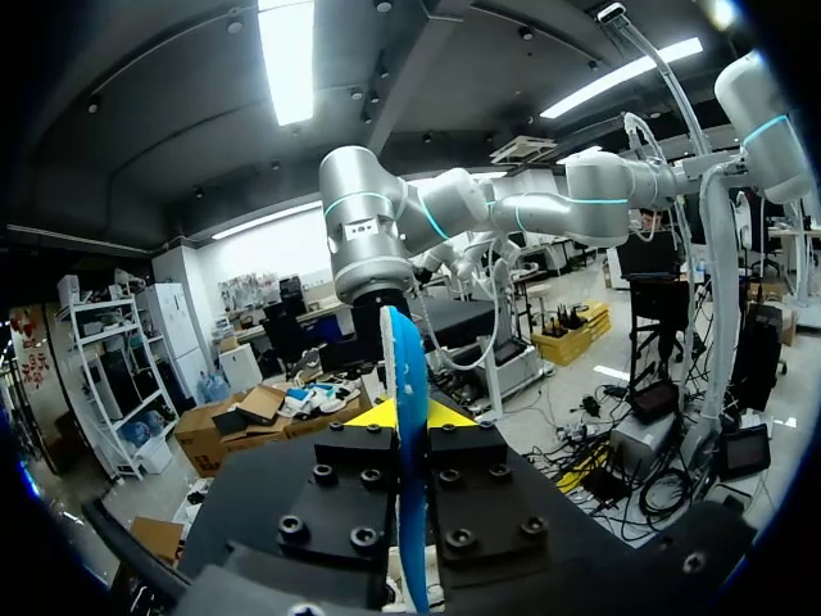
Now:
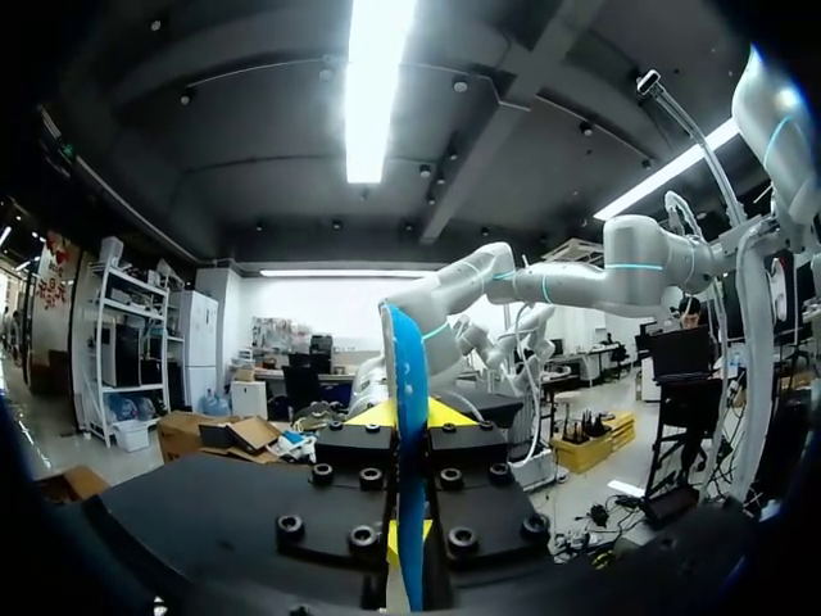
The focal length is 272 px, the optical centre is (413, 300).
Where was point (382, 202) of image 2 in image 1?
[317, 132]
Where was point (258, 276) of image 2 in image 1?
[211, 242]
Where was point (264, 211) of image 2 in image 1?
[200, 177]
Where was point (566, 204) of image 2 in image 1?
[509, 104]
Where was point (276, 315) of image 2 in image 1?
[239, 273]
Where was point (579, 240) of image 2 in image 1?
[526, 137]
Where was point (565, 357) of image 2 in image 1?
[528, 249]
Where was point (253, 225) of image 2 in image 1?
[192, 194]
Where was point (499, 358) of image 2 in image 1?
[469, 269]
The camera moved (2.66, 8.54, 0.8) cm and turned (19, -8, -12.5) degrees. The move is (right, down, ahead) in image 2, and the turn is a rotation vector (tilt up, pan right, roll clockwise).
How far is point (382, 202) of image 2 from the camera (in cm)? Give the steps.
Match in image 1: (317, 132)
Lens distortion: too large to triangulate
Depth ≈ 400.7 cm
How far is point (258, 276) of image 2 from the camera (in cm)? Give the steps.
Match in image 1: (211, 242)
Lens distortion: too large to triangulate
Depth ≈ 471.8 cm
